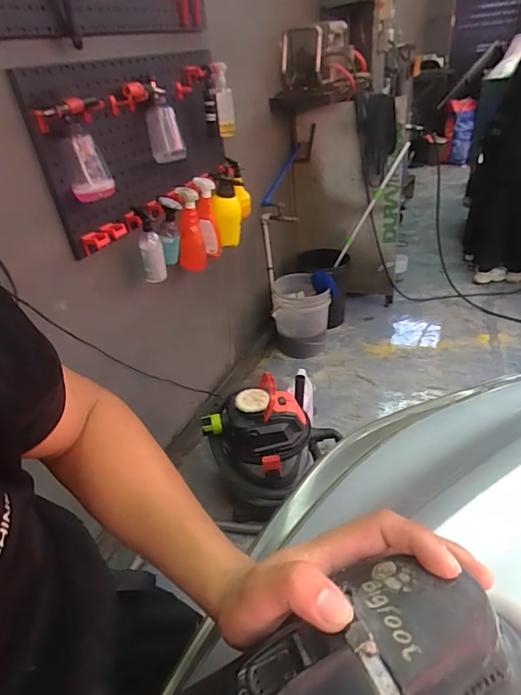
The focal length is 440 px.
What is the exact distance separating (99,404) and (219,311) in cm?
165.2

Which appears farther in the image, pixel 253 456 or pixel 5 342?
pixel 253 456

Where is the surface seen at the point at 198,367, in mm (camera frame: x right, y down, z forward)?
(-260, 88, 1862)

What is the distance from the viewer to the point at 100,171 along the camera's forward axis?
118.5cm

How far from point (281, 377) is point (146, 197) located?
1110mm

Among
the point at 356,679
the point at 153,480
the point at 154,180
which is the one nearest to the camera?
the point at 356,679

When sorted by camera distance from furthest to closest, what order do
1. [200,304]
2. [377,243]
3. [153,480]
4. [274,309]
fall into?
[377,243], [274,309], [200,304], [153,480]

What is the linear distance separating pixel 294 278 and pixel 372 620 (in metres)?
2.278

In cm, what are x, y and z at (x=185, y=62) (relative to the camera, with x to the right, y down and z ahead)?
(-25.7, -97.8, 155.5)

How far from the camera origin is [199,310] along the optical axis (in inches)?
70.75

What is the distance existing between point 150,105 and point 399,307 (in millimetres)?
1907

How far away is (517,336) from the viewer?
2467 millimetres

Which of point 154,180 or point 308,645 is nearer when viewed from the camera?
point 308,645

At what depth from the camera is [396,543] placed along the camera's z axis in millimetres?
243

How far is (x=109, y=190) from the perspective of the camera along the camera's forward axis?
1141 mm

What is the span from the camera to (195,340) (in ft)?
5.916

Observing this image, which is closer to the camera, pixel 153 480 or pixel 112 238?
pixel 153 480

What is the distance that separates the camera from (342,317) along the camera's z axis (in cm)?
264.1

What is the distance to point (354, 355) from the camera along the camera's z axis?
2.313m

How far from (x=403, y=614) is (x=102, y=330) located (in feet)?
4.607

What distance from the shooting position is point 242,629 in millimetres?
232

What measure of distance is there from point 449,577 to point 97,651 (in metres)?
0.357

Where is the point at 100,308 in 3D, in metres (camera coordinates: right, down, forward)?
(-0.514, -0.124, 1.427)
